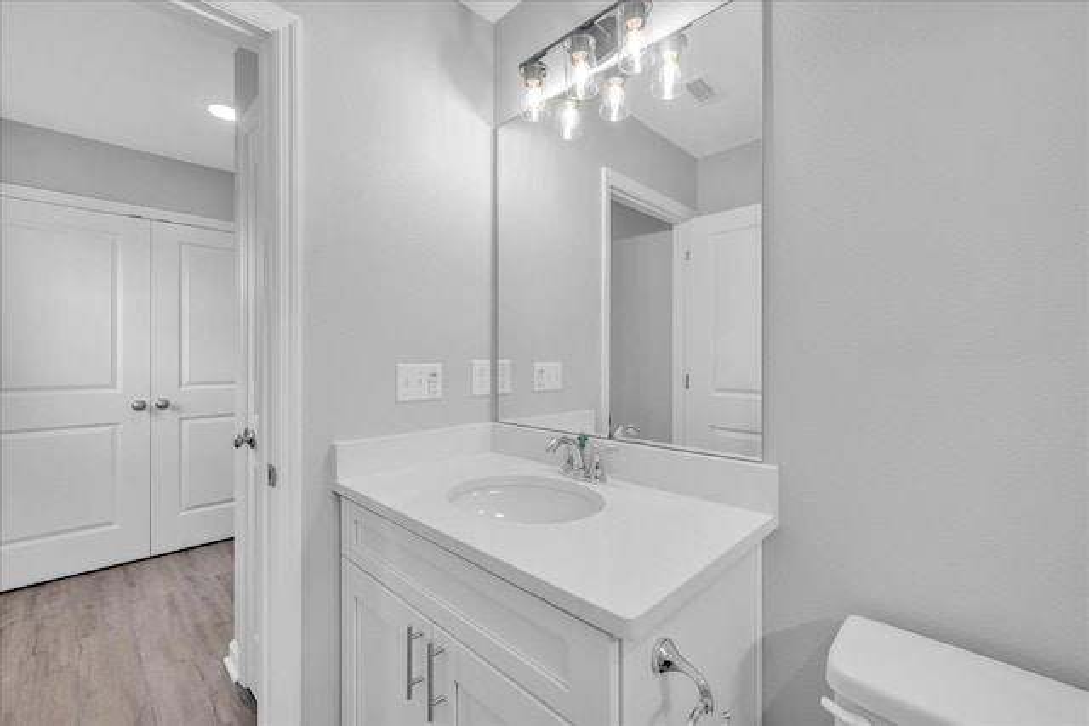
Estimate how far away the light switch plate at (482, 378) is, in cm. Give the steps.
Endpoints: (481, 359), (481, 396)
True size ≈ 12.9 cm
Apparent size = 396 − 359 = 37 px
Focal length ≈ 470 px
Distance from the camera = focal length × true size ÷ apparent size = 470 × 12.9 ÷ 37 = 163.9 cm
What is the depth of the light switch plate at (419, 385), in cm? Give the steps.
Endpoints: (395, 382), (443, 382)
True size ≈ 14.9 cm
Apparent size = 443 − 395 = 48 px
Distance from the camera = focal length × true size ÷ apparent size = 470 × 14.9 ÷ 48 = 145.9 cm
